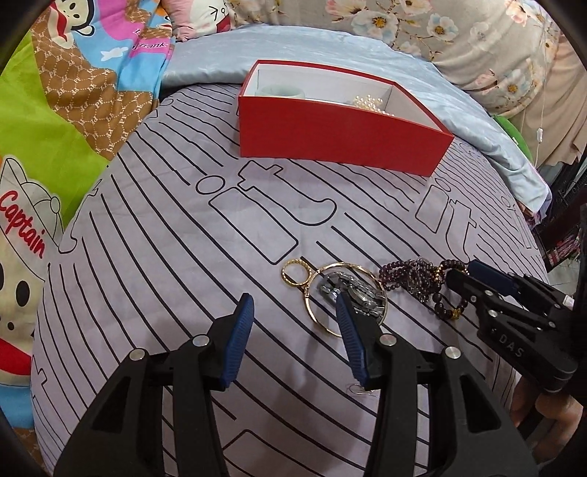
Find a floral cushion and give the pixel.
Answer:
[458, 33]

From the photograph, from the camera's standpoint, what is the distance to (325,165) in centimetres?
21.8

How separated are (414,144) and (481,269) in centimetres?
14.2

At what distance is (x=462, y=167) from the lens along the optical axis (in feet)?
0.913

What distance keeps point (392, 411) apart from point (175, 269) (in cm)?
14.9

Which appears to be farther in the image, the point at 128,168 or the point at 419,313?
the point at 128,168

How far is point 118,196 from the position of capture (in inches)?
6.47

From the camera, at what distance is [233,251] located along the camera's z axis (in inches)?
6.15

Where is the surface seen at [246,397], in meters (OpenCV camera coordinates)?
(-0.028, 0.093, 0.106)

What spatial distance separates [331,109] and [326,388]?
21.0 centimetres

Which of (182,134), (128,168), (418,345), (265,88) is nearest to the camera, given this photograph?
(418,345)

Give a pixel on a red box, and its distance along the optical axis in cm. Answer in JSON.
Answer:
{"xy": [341, 139], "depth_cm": 19.9}

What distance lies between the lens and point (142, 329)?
11.5 cm

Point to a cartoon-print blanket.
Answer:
[55,109]

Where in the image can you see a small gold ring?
(295, 273)

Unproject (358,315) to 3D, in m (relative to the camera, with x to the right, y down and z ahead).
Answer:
(0.029, 0.035, 0.095)

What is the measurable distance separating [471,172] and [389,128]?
0.223 m

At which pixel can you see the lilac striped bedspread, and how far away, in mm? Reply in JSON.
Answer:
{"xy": [183, 257], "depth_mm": 147}

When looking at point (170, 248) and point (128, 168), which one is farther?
point (128, 168)

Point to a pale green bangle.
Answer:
(280, 91)

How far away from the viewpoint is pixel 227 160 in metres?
0.206

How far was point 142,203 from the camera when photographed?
16.5 centimetres

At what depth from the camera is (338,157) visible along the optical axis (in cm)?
21.8
